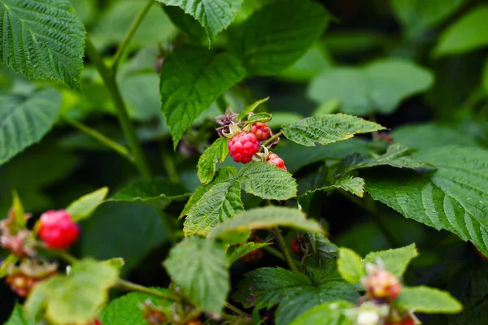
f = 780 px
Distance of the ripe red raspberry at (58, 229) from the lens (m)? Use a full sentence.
In this image, the depth of the ripe red raspberry at (58, 229) is roughly 0.298 metres.
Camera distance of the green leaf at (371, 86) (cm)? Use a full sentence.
Along the camera's viewing axis, the green leaf at (371, 86) is 62.7 centimetres out.
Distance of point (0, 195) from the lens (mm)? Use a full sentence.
The camera is separated from point (0, 195) by 638 millimetres.
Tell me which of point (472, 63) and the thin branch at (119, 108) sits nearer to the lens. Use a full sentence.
Weighing point (472, 63) against the thin branch at (119, 108) for camera distance, the nearer is the thin branch at (119, 108).
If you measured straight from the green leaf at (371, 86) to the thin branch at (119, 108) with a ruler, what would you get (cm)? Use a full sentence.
The straight-line distance between the green leaf at (371, 86) and the thin branch at (119, 108) is 24.3 centimetres.
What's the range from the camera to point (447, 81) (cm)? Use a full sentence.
The depth of point (447, 81) is 78.8 centimetres.
